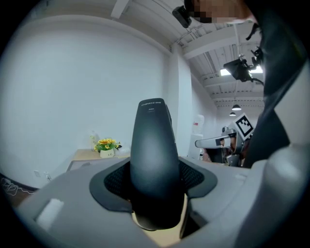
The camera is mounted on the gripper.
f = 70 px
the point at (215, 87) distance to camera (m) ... 2.697
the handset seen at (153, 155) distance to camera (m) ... 0.076
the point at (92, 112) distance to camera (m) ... 0.625
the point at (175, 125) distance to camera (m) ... 1.214
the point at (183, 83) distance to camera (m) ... 1.260
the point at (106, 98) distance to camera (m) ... 0.702
